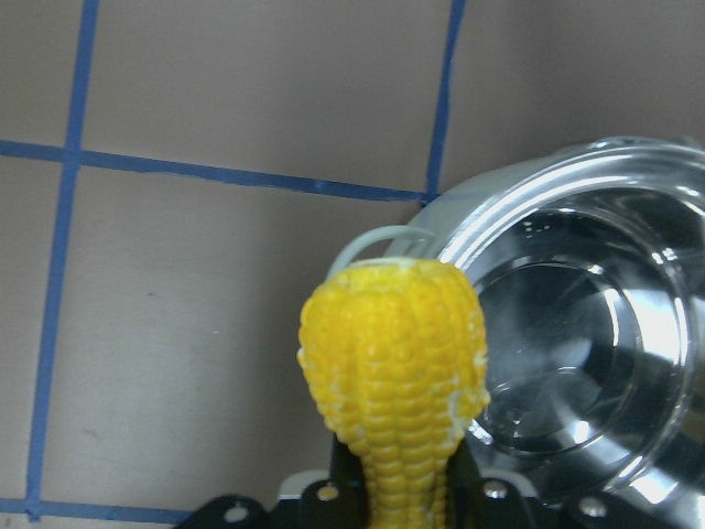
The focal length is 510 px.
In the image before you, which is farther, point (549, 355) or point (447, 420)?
point (549, 355)

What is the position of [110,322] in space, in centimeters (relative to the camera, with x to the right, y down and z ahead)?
(-16.7, 3.8, 34.8)

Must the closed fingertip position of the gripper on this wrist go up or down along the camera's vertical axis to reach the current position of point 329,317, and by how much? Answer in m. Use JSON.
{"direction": "up", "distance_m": 0.043}

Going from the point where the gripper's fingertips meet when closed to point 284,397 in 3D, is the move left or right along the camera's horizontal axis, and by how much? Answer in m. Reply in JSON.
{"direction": "left", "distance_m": 0.062}

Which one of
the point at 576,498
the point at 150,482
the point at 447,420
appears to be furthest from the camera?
the point at 150,482

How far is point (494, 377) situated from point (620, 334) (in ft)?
0.297

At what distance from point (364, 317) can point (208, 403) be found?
26.0 centimetres

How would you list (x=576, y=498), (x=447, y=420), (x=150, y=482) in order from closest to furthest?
(x=576, y=498) < (x=447, y=420) < (x=150, y=482)

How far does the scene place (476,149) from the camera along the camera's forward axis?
0.365m

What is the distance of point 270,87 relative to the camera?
0.350 meters

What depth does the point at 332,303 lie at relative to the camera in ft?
0.458

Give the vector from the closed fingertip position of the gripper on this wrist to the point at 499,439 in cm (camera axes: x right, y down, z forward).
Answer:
(8.6, 6.0, 18.9)

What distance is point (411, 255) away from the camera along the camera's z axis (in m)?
0.268

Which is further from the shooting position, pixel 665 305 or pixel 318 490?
pixel 665 305

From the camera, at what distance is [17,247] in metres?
0.340

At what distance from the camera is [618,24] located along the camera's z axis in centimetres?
37.1

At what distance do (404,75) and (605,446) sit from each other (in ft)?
0.946

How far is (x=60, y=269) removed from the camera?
0.343m

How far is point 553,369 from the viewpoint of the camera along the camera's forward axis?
35.0 cm

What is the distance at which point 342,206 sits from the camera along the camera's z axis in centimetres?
35.9

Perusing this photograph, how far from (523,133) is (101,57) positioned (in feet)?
0.967

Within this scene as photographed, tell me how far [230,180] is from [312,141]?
6.2cm

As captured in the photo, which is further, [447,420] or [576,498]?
[447,420]

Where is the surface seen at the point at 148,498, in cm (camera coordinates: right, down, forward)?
(-14.5, 16.2, 35.6)

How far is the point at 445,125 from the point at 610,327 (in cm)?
18.0

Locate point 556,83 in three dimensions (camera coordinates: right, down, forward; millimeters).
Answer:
(145, -132, 368)

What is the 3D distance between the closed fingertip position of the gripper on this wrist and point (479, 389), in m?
0.037
